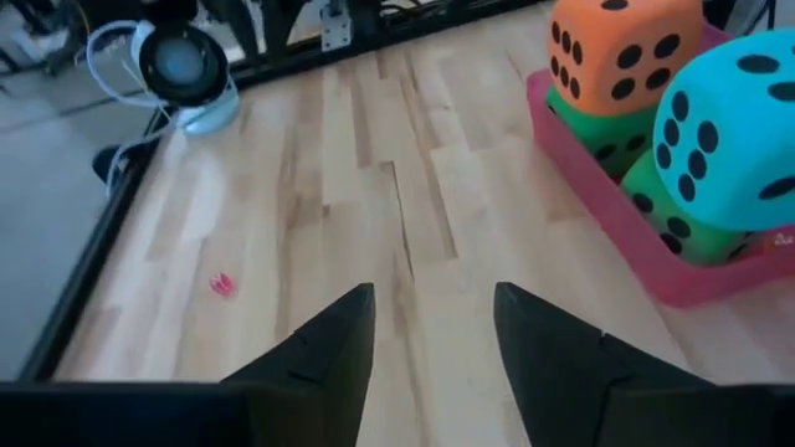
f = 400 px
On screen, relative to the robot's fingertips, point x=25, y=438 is lower.
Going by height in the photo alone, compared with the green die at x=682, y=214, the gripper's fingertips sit lower.
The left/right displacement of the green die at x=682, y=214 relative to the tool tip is 0.17m to the right.
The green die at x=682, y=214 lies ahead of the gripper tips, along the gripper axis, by 0.15m.
